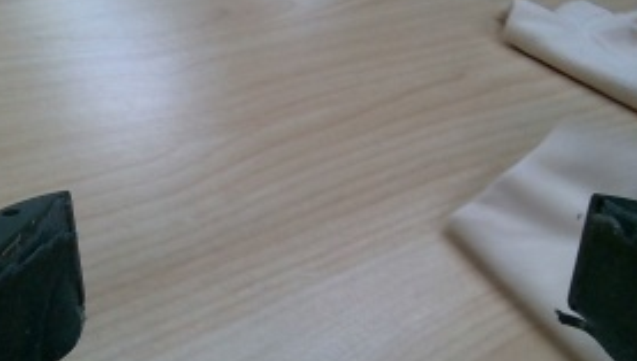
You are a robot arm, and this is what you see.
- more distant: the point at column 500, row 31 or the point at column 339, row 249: The point at column 500, row 31
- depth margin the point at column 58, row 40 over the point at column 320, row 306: 7.2 centimeters
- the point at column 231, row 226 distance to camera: 16.9 centimeters
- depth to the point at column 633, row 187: 19.2 centimeters
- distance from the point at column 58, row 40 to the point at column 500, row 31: 24.5 centimeters
